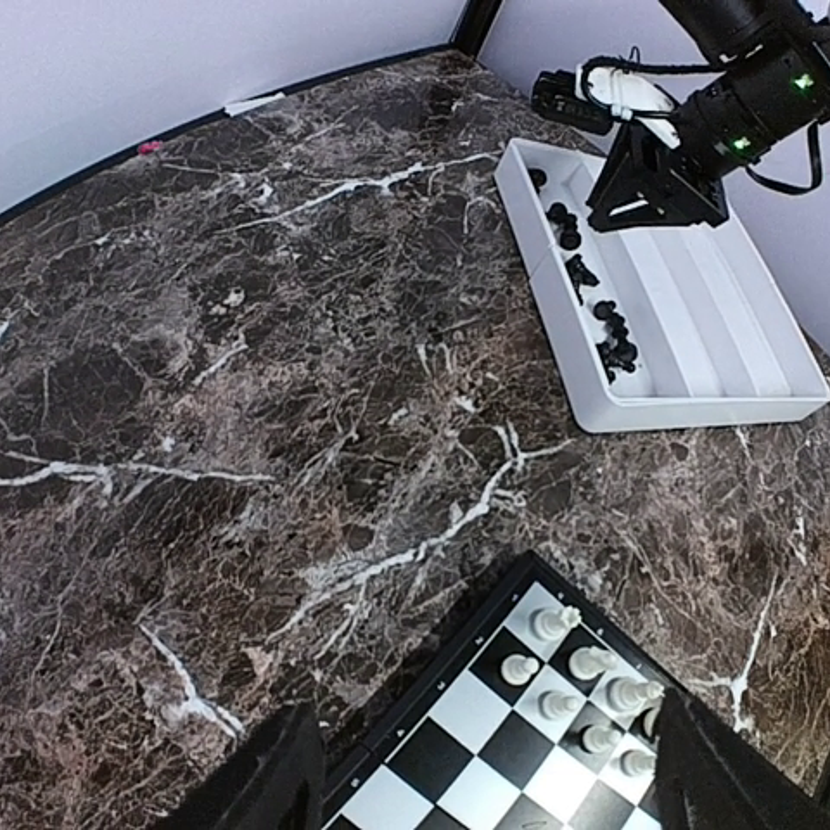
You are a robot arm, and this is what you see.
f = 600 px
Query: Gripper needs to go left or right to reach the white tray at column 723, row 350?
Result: right
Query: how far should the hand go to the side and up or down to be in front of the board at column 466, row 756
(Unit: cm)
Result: left by 0.8, down by 16.8
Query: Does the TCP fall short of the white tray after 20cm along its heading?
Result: Yes.
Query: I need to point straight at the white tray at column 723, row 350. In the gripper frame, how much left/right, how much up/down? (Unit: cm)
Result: right by 20.4, down by 5.2
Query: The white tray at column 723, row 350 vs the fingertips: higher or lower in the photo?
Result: Higher.
